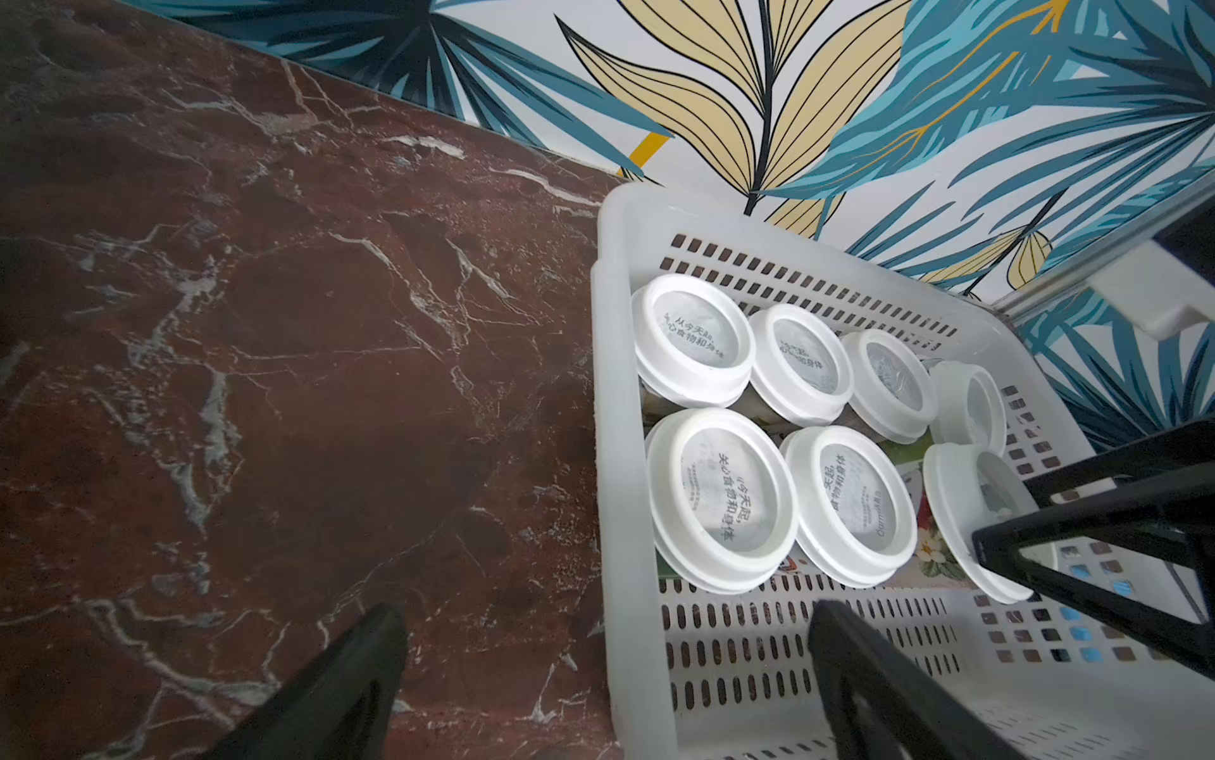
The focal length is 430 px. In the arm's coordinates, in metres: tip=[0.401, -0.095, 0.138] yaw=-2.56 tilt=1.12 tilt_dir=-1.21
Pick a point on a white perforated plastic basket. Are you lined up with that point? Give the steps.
White perforated plastic basket: pixel (710, 674)
Spot straight below the gripper: (489, 655)
Error right in the image ~ 0.111 m
Error up in the image ~ -0.006 m
Image right, in the arm's axes = (cos(yaw), sin(yaw)) = (cos(-2.56), sin(-2.56)) = (-0.836, -0.549)
Image up, in the arm's axes = (-sin(yaw), cos(yaw)) = (0.549, -0.836)
Move = error right * image right + error up * image up = 0.111 * (-0.836, -0.549) + (-0.006) * (0.549, -0.836) = (-0.096, -0.056) m
Goal = tip + move = (0.401, -0.095) + (-0.096, -0.056) = (0.305, -0.151) m
Distance to move = sqrt((-0.096)**2 + (-0.056)**2) = 0.111 m
Lined up (within 0.02 m)? 0.111 >= 0.02, so no
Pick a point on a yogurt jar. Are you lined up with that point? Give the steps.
Yogurt jar: pixel (723, 502)
Spot straight below the gripper: (489, 655)
Error right in the image ~ 0.074 m
Error up in the image ~ 0.049 m
Image right, in the arm's axes = (cos(yaw), sin(yaw)) = (cos(-2.56), sin(-2.56)) = (-0.836, -0.549)
Image up, in the arm's axes = (-sin(yaw), cos(yaw)) = (0.549, -0.836)
Move = error right * image right + error up * image up = 0.074 * (-0.836, -0.549) + 0.049 * (0.549, -0.836) = (-0.035, -0.082) m
Goal = tip + move = (0.401, -0.095) + (-0.035, -0.082) = (0.366, -0.177) m
Distance to move = sqrt((-0.035)**2 + (-0.082)**2) = 0.089 m
Lined up (within 0.02 m)? 0.089 >= 0.02, so no
